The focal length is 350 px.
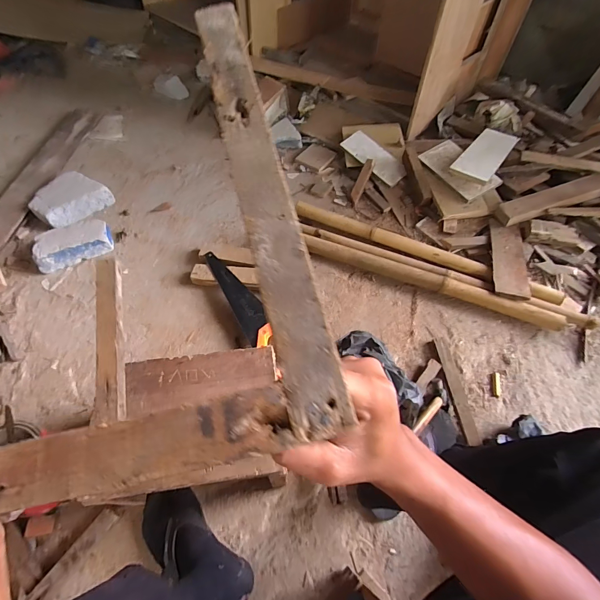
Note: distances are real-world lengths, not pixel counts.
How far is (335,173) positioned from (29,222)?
1.048 metres

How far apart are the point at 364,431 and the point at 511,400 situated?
84.3cm

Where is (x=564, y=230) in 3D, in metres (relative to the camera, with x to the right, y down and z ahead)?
(0.773, -0.203, 1.014)

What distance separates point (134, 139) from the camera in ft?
4.705

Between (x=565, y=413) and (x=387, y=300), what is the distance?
51.2 cm

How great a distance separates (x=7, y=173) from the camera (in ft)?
4.011

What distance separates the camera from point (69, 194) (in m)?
1.121

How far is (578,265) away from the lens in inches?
40.70

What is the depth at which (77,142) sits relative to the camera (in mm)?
1398

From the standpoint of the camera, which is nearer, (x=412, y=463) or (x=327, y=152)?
(x=412, y=463)

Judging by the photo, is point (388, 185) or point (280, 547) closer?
point (280, 547)

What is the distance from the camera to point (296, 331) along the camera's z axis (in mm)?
189

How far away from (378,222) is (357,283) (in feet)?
0.879

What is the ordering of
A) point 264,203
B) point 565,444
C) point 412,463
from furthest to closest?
point 565,444, point 412,463, point 264,203

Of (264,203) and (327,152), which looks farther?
(327,152)

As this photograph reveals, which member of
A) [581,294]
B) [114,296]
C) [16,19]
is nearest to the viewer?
[114,296]

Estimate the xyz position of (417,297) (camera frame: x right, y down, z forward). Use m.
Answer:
(0.340, -0.007, 1.001)

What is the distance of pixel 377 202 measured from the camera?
3.922 feet

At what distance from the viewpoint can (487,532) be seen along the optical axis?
0.866 feet

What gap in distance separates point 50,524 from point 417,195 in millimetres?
1289

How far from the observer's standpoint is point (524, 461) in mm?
466

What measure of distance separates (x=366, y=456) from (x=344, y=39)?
2.366m

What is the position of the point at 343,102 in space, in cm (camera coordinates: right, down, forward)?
(18.0, -81.7, 143.4)
